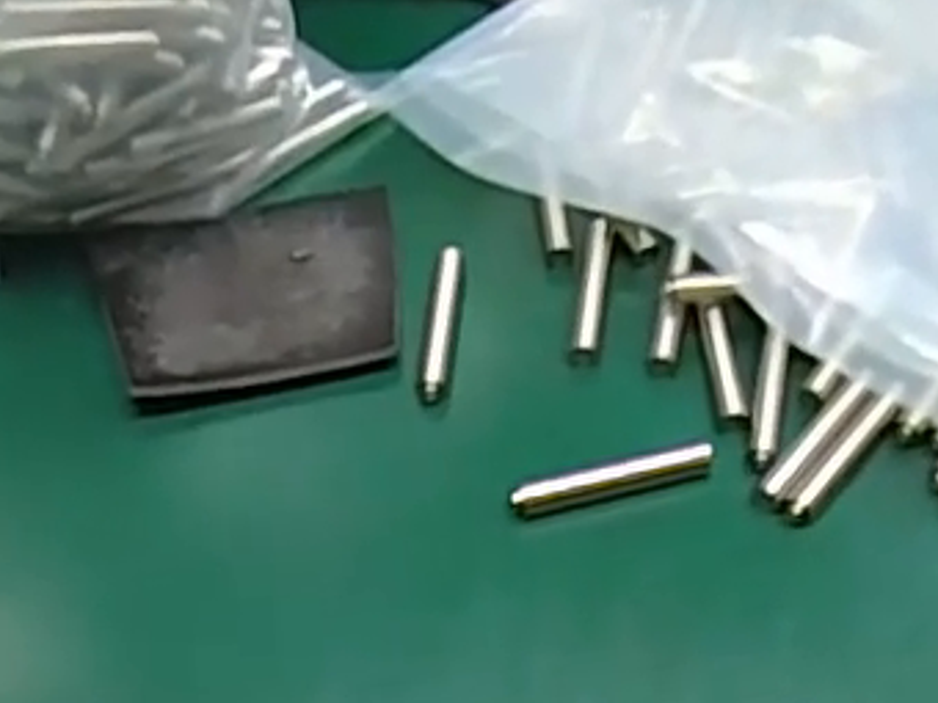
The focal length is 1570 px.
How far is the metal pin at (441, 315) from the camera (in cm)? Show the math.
Opposite edges: (454, 244), (430, 405)
True size ≈ 4.2 cm
Size in pixels = √((454 − 430)² + (405 − 244)²) = 163 px
Distance from the camera = focal length × true size ÷ size in pixels = 1570 × 4.2 ÷ 163 = 40.5 cm
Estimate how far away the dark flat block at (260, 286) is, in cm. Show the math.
Opposite edges: (106, 319), (396, 267)
True size ≈ 7.7 cm
Size in pixels = √((396 − 106)² + (319 − 267)²) = 295 px
Distance from the camera = focal length × true size ÷ size in pixels = 1570 × 7.7 ÷ 295 = 41.0 cm
